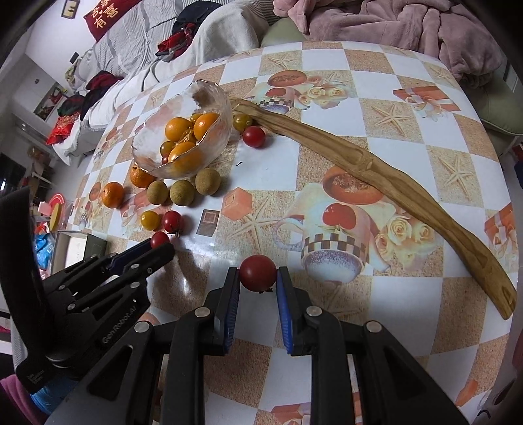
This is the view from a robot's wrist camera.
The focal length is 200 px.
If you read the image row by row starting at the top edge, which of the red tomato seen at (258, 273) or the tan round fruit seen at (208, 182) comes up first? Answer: The tan round fruit
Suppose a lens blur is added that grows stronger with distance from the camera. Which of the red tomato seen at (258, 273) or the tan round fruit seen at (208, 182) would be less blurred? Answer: The red tomato
